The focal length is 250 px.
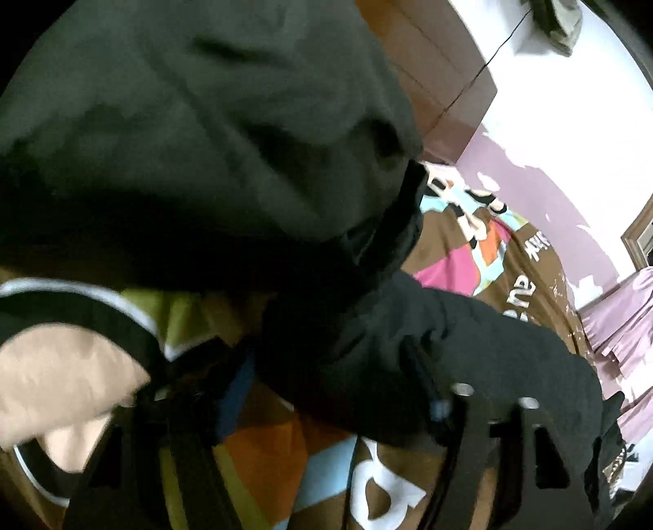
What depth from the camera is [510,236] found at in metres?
0.56

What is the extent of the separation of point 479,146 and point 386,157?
1.24 m

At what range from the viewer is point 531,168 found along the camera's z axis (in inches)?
30.85

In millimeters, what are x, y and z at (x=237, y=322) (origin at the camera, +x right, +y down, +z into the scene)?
(-49, 26, 127)

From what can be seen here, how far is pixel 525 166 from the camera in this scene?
80.0 cm

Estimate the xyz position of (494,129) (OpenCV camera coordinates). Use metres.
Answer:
(0.791, -0.691, 0.848)

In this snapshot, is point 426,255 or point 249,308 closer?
point 249,308

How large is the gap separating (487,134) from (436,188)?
0.93 meters

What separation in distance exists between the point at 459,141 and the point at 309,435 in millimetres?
1163

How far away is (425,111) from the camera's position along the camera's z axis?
60.2cm

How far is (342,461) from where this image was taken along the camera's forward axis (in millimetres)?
106

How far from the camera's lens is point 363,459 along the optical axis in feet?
0.36

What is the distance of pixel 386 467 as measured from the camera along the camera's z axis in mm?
107

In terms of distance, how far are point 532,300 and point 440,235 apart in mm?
228

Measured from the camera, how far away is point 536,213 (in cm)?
82.6

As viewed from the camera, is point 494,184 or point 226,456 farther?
point 494,184

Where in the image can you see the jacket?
(204, 143)

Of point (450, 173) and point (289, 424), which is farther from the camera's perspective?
point (450, 173)
